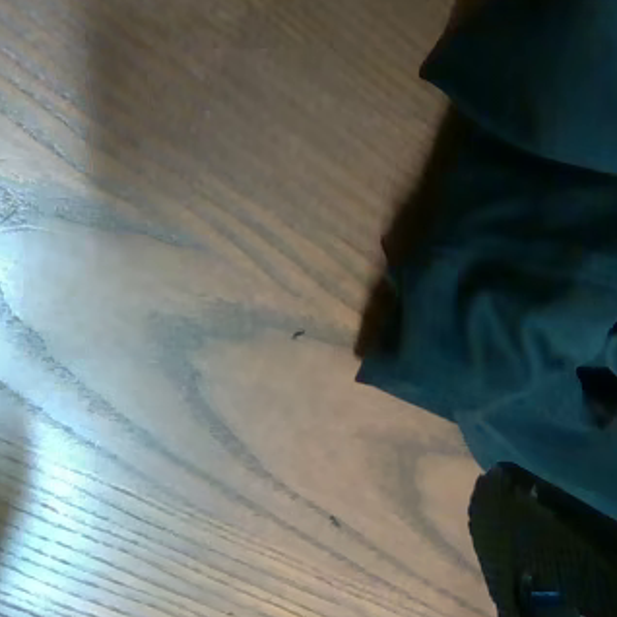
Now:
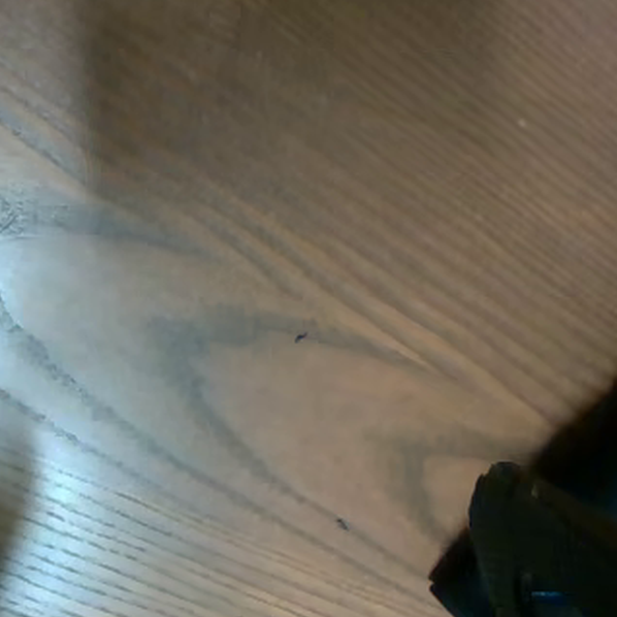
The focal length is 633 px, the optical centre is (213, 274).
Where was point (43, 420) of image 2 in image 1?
[40, 411]
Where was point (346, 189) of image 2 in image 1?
[346, 187]
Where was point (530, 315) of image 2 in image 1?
hidden
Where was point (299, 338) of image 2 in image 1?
[296, 335]
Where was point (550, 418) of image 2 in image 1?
hidden
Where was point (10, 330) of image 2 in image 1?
[9, 321]
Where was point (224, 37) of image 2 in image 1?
[228, 34]
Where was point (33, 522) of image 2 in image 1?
[27, 514]
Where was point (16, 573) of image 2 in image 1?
[9, 564]
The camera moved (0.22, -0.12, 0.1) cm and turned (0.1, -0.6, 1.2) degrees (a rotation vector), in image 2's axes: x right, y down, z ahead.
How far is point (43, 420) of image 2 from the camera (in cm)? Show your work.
Same point in image 1: (40, 411)
Lens distortion: small
Corrected for the turn = (40, 411) rotated by (-0.1, 0.6, -1.2) degrees = (50, 415)
Shift in x = 50 - 43 = 7 px, too small to triangulate
Estimated depth ≈ 23.3 cm
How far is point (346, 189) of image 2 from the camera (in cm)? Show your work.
Same point in image 1: (346, 187)
Lens distortion: small
Corrected for the turn = (346, 187) rotated by (-0.1, 0.6, -1.2) degrees = (351, 185)
Shift in x = 351 - 346 = 5 px, too small to triangulate
Estimated depth ≈ 23.0 cm
